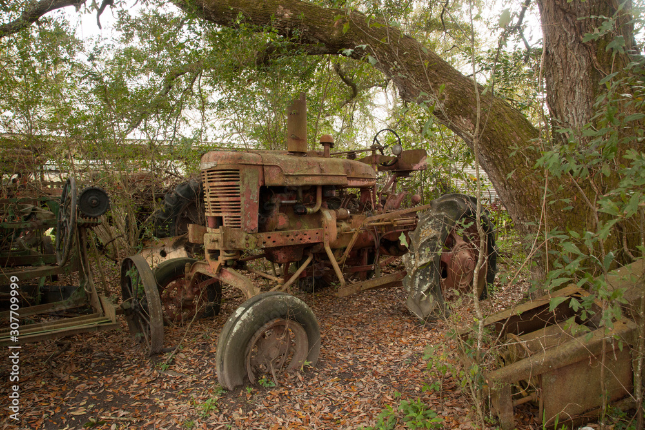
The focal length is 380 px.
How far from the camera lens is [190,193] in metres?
5.59

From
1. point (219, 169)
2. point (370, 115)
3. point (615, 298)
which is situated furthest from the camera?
point (370, 115)

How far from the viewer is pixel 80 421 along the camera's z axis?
99.8 inches

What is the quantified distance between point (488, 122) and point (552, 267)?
1424mm

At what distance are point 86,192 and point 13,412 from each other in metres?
1.62

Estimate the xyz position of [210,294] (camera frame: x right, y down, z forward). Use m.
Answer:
(-1.18, 0.84, 4.06)

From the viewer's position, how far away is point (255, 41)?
16.9 ft

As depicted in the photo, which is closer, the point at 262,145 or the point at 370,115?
the point at 262,145

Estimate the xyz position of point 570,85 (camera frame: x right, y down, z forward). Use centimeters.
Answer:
(208, -108, 321)

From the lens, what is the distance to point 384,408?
8.48 feet

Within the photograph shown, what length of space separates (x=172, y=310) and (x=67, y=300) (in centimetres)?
91

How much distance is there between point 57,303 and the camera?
3307 millimetres

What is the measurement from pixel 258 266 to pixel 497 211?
3.59 m

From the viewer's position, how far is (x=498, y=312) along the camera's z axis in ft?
9.09

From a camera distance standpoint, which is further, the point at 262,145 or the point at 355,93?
the point at 355,93

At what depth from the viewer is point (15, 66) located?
4.52m

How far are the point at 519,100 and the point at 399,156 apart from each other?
1945 millimetres

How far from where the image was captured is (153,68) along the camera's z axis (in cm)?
481

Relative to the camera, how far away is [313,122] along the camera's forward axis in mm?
6379

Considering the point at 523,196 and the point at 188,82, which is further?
the point at 188,82

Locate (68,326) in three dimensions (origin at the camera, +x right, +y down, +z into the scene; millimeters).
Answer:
(-1936, 849, 2918)

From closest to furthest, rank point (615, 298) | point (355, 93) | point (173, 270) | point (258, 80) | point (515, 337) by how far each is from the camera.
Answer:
point (615, 298), point (515, 337), point (173, 270), point (258, 80), point (355, 93)

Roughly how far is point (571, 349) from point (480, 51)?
13.9ft
